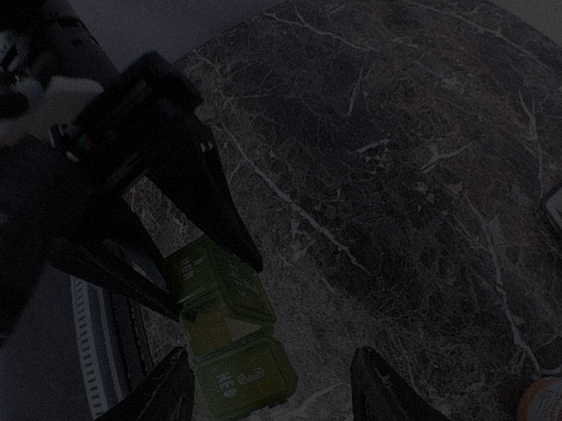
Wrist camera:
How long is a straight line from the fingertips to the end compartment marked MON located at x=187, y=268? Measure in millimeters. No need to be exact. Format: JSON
{"result_mm": 70}
